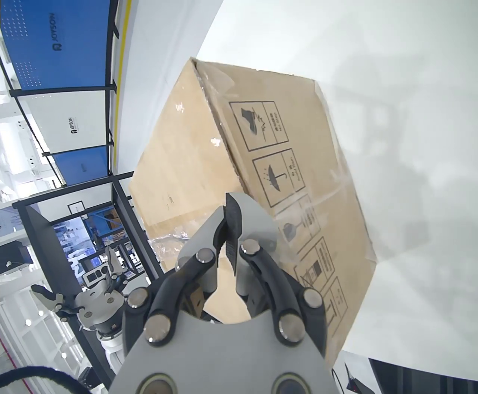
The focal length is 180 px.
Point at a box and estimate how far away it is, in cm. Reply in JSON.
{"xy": [269, 157], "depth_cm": 13.2}
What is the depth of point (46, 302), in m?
0.259
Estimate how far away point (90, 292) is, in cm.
30.9
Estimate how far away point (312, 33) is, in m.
0.184
